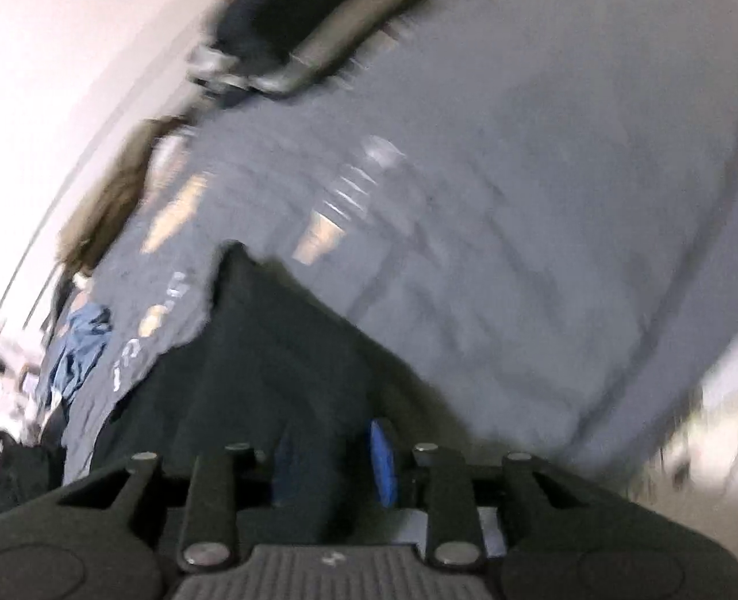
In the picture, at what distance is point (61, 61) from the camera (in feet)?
4.063

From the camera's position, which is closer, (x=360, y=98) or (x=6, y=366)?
(x=360, y=98)

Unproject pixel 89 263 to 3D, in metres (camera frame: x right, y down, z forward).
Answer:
(-1.018, -0.148, 1.321)

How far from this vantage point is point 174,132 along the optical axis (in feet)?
4.694

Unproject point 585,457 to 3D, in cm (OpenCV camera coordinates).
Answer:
(9.2, 6.4, 15.4)

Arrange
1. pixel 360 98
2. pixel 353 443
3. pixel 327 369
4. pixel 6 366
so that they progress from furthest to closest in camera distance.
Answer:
pixel 6 366 > pixel 360 98 > pixel 327 369 > pixel 353 443

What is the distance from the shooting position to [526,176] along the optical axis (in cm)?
24.0

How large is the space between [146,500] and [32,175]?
6.463ft

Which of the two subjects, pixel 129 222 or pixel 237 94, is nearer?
pixel 237 94

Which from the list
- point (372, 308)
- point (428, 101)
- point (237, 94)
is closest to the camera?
point (372, 308)

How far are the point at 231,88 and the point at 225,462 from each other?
3.905 feet

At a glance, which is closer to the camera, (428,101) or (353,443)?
(353,443)

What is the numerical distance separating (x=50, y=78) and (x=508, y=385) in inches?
78.81

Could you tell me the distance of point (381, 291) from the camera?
0.903 ft

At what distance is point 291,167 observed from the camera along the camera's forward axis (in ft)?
1.675

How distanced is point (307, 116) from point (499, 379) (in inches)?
20.71

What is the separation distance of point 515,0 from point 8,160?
1.929 meters

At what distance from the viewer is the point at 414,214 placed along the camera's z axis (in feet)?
0.965

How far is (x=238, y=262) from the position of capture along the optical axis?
36.2 centimetres

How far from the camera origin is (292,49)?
56.3cm

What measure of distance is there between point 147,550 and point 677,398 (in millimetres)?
189

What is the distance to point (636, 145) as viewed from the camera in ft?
0.650

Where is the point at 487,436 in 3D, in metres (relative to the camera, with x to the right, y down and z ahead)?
(0.053, 0.059, 0.178)
